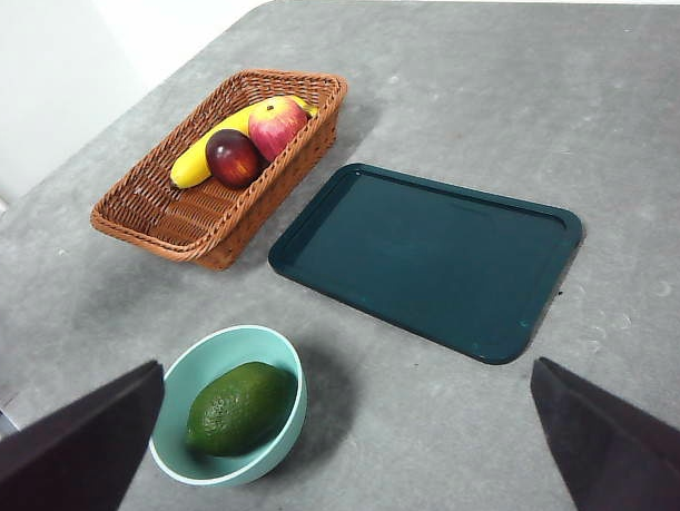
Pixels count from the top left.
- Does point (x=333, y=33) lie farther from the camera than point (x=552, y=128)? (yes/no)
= Yes
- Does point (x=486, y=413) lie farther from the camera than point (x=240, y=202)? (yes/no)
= No
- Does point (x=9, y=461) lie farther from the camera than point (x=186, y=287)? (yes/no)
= No
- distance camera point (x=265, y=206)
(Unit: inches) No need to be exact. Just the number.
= 21
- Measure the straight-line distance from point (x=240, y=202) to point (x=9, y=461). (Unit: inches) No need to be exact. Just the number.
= 17
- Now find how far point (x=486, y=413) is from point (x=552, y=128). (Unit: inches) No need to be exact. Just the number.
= 13
